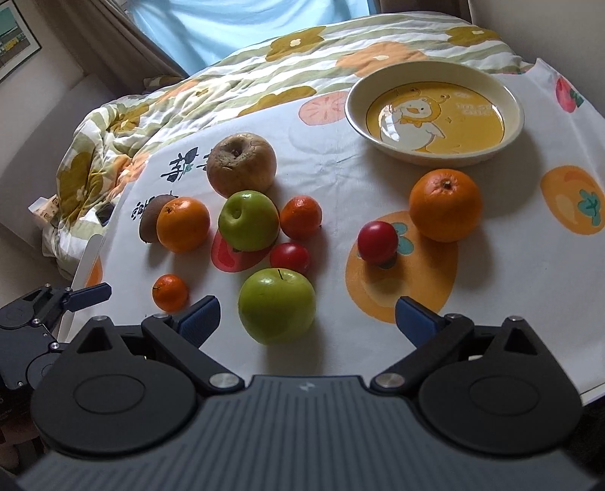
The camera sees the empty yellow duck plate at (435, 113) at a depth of 27.7 centimeters.
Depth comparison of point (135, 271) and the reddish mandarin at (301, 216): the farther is point (135, 271).
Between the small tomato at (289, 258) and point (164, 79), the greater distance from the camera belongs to point (164, 79).
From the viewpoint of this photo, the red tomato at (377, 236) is 20.1 centimeters away.
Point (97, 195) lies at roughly 85.2 centimeters from the camera.
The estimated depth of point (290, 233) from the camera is 23.7 centimeters.
